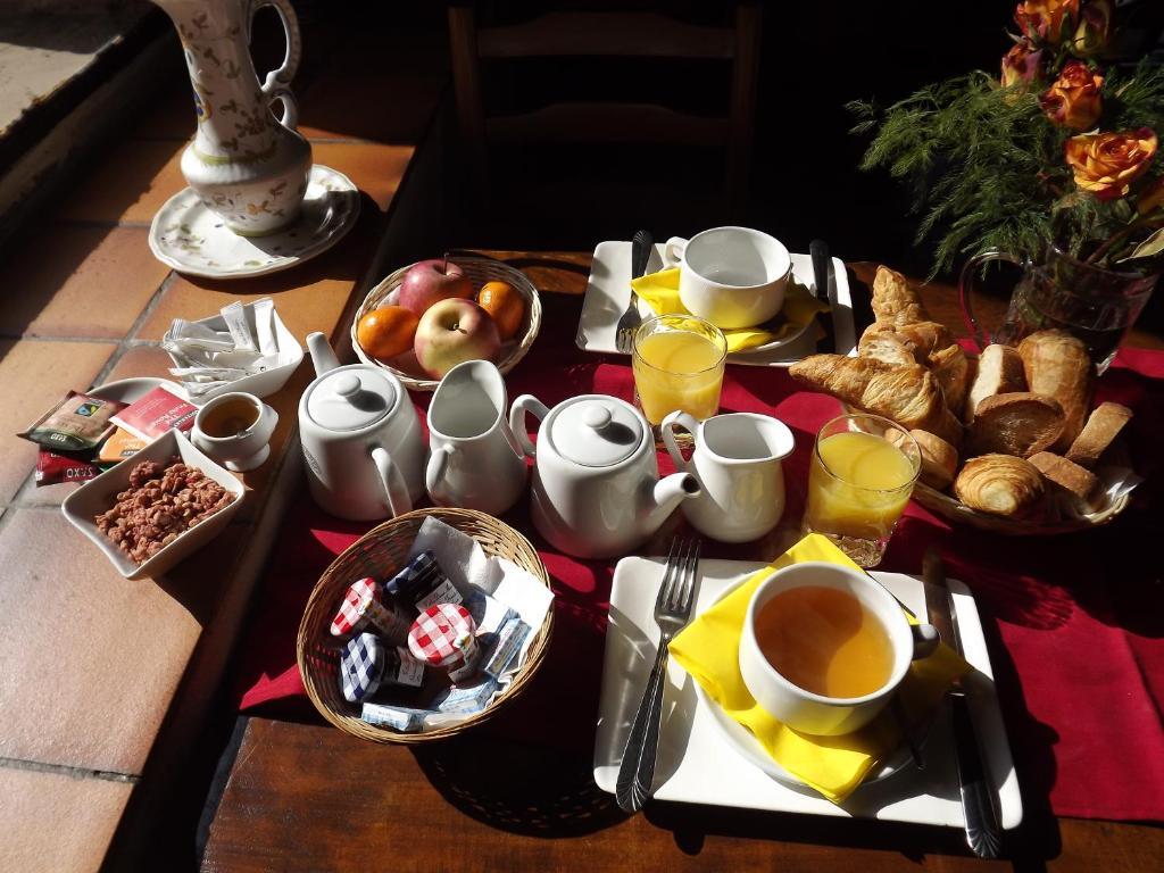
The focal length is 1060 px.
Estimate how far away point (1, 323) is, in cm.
99.9
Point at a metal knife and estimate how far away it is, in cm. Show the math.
Position in the image: (962, 722)
Edge pixels: (931, 547), (987, 857)
Size in pixels = sqrt((987 - 931)^2 + (857 - 547)^2) = 315 px
Actual size ≈ 19.1 cm
Distance from the camera = focal length * actual size / size in pixels = 1060 * 19.1 / 315 = 64.3 cm
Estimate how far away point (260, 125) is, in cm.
97.8
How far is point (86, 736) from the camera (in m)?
0.693
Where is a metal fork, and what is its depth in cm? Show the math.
Position in the image: (655, 690)
Edge pixels: (629, 812), (687, 541)
Size in pixels = sqrt((687 - 629)^2 + (812 - 541)^2) = 277 px
Actual size ≈ 17.5 cm
Distance from the camera = focal length * actual size / size in pixels = 1060 * 17.5 / 277 = 67.0 cm
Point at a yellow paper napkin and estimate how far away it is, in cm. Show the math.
Position in the image: (775, 738)
Edge pixels: (689, 624), (899, 742)
Size in pixels = sqrt((899 - 689)^2 + (742 - 624)^2) = 241 px
Actual size ≈ 14.9 cm
Distance from the camera = focal length * actual size / size in pixels = 1060 * 14.9 / 241 = 65.5 cm
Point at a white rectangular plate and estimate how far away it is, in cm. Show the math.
Position in the image: (740, 778)
Edge pixels: (604, 676), (1013, 774)
Size in pixels = sqrt((1013 - 604)^2 + (774 - 676)^2) = 421 px
Actual size ≈ 26.1 cm
Distance from the camera = focal length * actual size / size in pixels = 1060 * 26.1 / 421 = 65.7 cm
